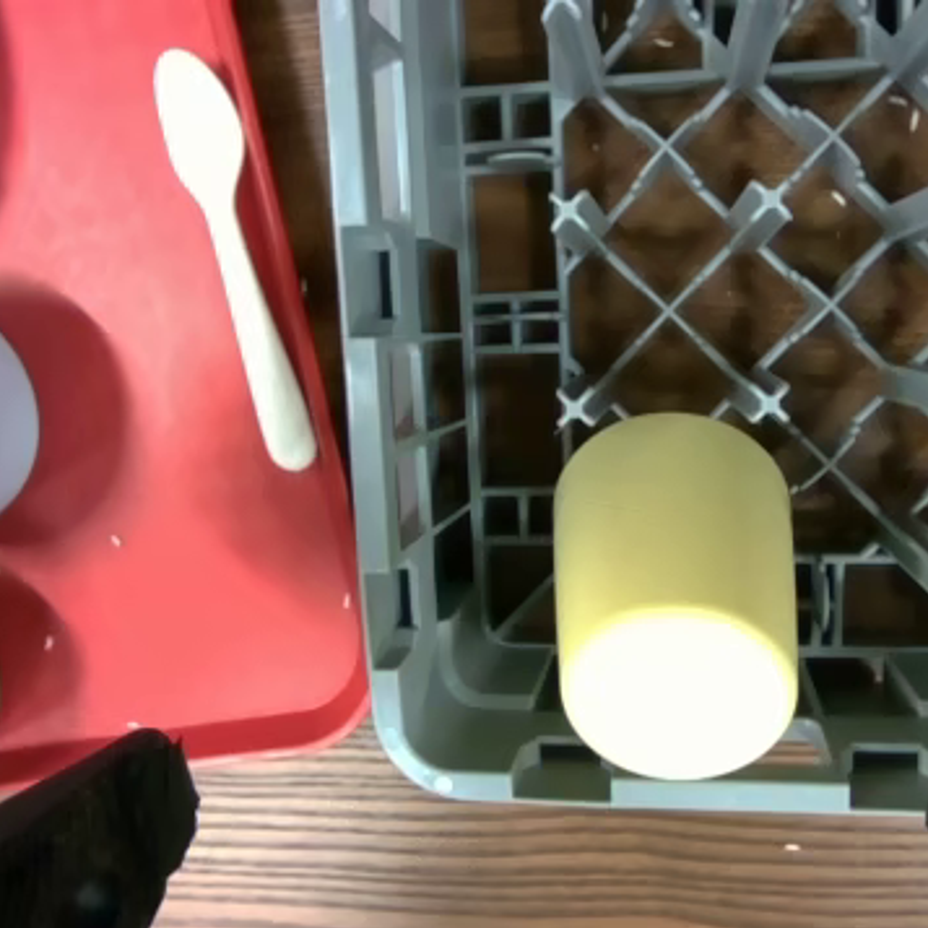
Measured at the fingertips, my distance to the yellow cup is 103 mm.
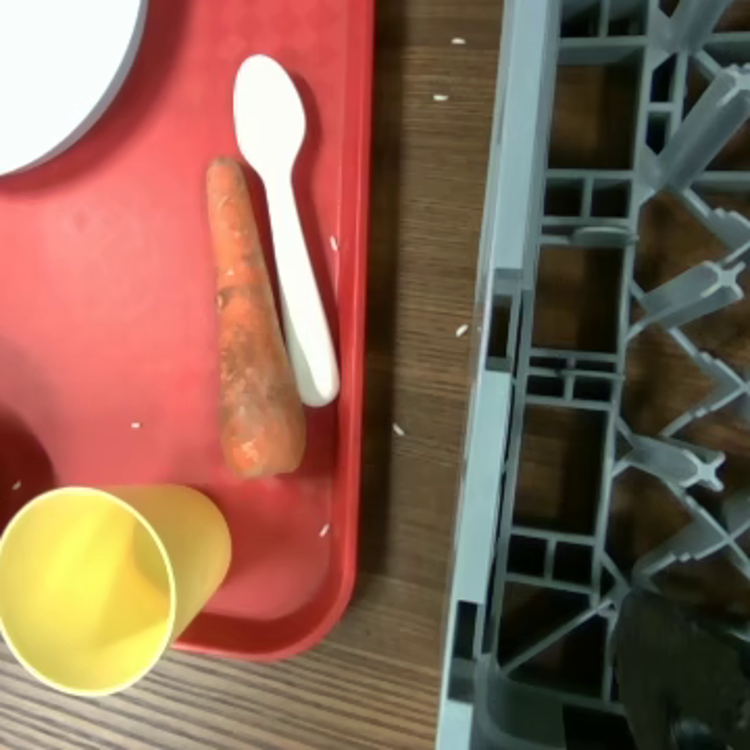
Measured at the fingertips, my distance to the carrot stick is 196 mm.
